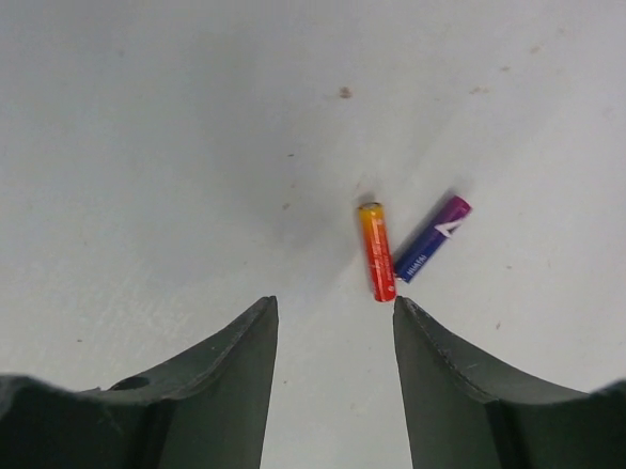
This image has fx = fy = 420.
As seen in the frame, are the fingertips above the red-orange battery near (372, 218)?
no
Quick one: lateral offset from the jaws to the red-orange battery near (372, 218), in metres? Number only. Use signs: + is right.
0.015
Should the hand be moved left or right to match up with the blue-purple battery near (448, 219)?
right
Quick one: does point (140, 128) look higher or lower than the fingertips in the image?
higher
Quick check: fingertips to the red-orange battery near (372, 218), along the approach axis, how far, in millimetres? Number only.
37
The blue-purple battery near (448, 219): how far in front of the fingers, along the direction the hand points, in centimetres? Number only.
4.4
